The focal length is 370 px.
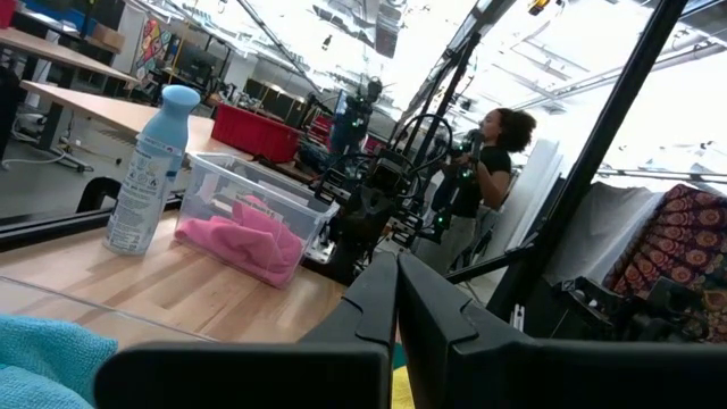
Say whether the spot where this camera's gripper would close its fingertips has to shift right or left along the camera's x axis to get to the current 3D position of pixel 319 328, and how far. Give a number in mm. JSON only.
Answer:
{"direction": "left", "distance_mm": 18}

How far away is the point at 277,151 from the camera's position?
6.977 feet

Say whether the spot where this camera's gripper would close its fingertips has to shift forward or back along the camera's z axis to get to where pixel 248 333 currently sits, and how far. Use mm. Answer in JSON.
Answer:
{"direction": "forward", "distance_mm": 361}

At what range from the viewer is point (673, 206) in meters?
2.447

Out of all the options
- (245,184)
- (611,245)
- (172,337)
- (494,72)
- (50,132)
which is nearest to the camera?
(172,337)

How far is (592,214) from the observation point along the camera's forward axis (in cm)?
332.2

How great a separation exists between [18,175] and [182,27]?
11.128 feet

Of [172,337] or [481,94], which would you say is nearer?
[172,337]

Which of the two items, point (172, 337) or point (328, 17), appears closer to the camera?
point (172, 337)

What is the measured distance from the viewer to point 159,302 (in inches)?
17.70

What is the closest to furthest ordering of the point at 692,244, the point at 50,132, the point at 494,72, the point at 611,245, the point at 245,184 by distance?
1. the point at 245,184
2. the point at 692,244
3. the point at 611,245
4. the point at 50,132
5. the point at 494,72

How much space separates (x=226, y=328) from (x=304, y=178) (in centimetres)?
155.8

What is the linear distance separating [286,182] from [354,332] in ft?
2.368

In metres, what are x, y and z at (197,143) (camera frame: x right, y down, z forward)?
(-0.795, -0.300, 1.725)

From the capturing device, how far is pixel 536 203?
403.5 cm

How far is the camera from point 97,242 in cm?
51.4

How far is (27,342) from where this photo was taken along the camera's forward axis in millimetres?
203

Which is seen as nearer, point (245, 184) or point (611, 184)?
point (245, 184)

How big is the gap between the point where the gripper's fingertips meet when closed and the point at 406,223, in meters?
0.546

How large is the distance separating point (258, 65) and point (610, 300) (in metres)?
5.512

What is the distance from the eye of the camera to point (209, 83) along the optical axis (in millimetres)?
5207

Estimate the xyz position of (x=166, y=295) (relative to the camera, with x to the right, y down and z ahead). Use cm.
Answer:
(-25.6, 11.3, 46.8)

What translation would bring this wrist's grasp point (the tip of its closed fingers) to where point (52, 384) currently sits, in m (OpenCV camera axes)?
(-0.175, 0.074, 0.083)

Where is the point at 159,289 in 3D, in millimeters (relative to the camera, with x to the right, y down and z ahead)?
(-268, 106, 475)

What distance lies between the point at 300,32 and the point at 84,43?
258.8cm

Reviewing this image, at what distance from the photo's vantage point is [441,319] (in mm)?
67

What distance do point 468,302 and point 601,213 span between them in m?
3.760
